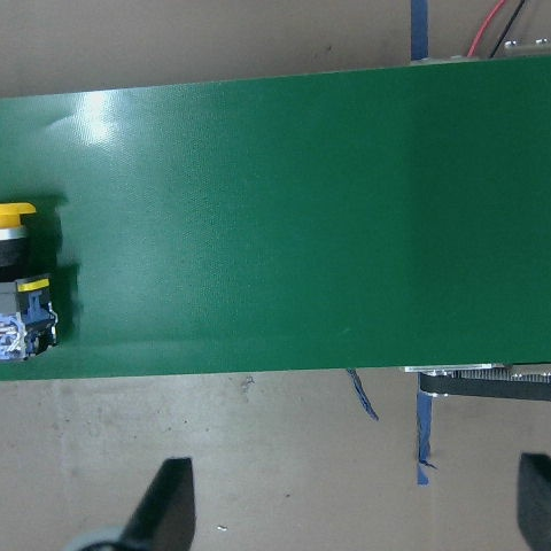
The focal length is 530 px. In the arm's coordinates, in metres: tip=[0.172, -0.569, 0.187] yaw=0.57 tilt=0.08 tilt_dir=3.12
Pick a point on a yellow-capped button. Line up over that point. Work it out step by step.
Yellow-capped button: at (4, 215)
Where the gripper would land: (352, 370)
Error right in the image ≈ -0.175 m
Error up in the image ≈ 0.084 m
Image right, in the arm's axes = (cos(yaw), sin(yaw)) = (cos(0.57), sin(0.57)) = (0.842, 0.540)
Image up, in the arm's axes = (-sin(yaw), cos(yaw)) = (-0.540, 0.842)
Move = error right × image right + error up × image up = -0.175 × (0.842, 0.540) + 0.084 × (-0.540, 0.842) = (-0.193, -0.024) m
Goal = tip + move = (0.172, -0.569) + (-0.193, -0.024) = (-0.021, -0.593) m
Length of the move = √((-0.193)² + (-0.024)²) = 0.194 m
Lined up already (within 0.02 m)? 0.194 ≥ 0.02, so no
